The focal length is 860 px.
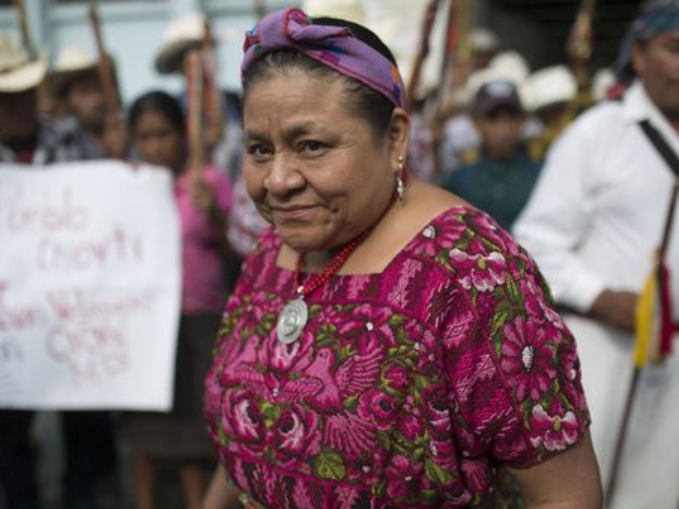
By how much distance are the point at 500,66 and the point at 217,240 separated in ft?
13.7

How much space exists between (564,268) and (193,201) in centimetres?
147

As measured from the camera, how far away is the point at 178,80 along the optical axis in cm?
894

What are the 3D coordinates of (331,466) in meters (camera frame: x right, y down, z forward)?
(-0.01, 0.36, 1.45)

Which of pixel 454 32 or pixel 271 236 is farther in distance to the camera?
pixel 454 32

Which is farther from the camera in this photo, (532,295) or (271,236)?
(271,236)

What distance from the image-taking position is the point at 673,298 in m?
2.72

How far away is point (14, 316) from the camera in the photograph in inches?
128

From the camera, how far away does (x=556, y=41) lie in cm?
1866

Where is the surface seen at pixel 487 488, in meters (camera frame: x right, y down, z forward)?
(0.26, 0.40, 1.48)

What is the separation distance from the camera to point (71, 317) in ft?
10.7

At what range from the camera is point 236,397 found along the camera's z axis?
5.30 feet

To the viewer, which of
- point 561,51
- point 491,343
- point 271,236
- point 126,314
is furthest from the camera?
point 561,51

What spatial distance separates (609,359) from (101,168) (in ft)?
6.47

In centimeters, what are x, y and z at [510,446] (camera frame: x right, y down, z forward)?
(28, 31, 140)

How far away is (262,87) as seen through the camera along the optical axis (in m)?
1.45

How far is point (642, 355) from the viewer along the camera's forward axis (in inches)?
105

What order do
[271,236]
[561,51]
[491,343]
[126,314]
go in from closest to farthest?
1. [491,343]
2. [271,236]
3. [126,314]
4. [561,51]

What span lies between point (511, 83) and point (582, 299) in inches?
96.4

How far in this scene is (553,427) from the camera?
139cm

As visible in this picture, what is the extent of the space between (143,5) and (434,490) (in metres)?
8.71

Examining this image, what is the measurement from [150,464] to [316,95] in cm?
263

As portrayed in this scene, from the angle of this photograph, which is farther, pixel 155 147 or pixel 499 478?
pixel 155 147
